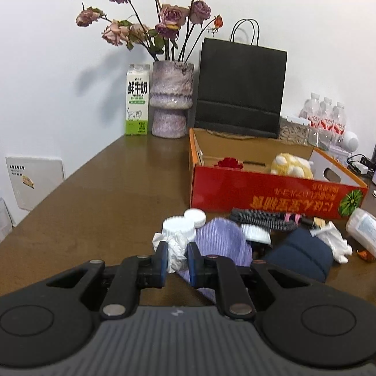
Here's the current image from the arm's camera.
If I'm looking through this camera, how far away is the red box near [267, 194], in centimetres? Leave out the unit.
29.8
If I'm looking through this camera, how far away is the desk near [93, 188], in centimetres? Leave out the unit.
35.3
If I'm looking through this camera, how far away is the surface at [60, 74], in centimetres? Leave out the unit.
68.2
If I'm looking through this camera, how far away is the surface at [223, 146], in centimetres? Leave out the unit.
50.3
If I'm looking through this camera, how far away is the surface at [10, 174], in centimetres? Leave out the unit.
91.1
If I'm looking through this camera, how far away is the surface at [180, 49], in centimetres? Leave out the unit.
60.3
